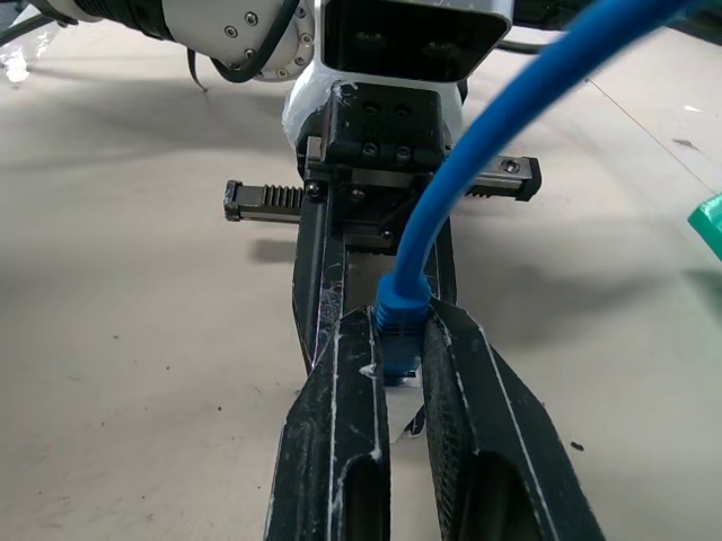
Which is the more faraway one, the point at x=624, y=220 or the point at x=217, y=362? Answer in a sentence.
The point at x=624, y=220 lies farther out.
The point at x=157, y=18 and the point at x=623, y=114: which one is nearer to the camera? Answer in a sentence.
The point at x=157, y=18 is in front.
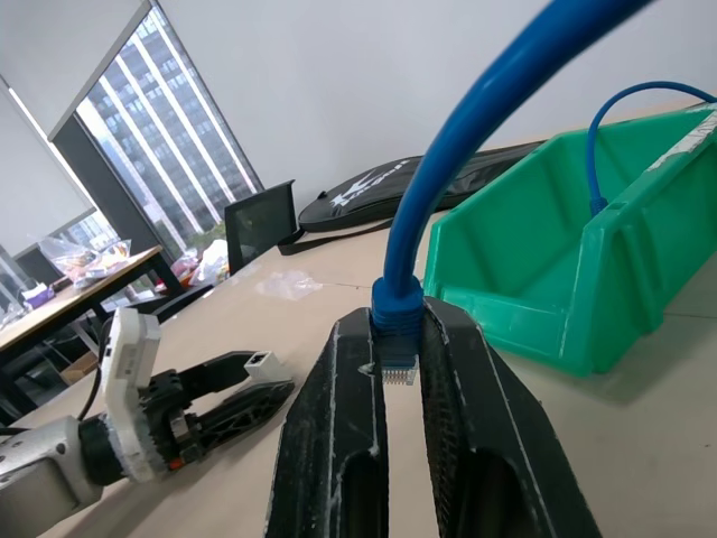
Which is the more faraway one, the point at x=249, y=460 or the point at x=342, y=399? Answer in a sentence.
The point at x=249, y=460 lies farther out.
The point at x=594, y=274 and the point at x=22, y=441: which one is nearer to the camera? Answer in a sentence.
The point at x=594, y=274 is in front.
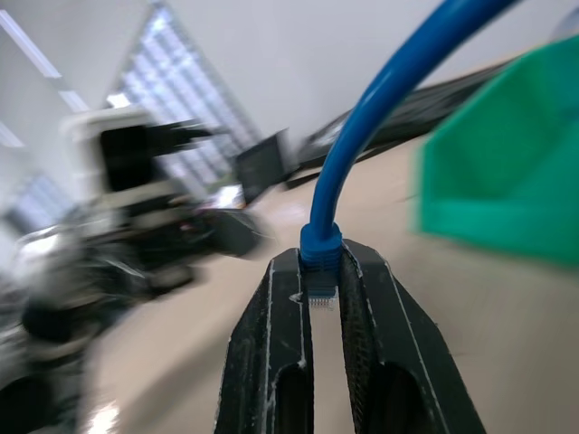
Which is the more faraway one, the point at x=290, y=334 or the point at x=49, y=361? Answer in a sentence.
The point at x=49, y=361 lies farther out.
The point at x=282, y=309 and the point at x=206, y=218: which one is nearer to the camera? Answer in a sentence.
The point at x=282, y=309 is in front.
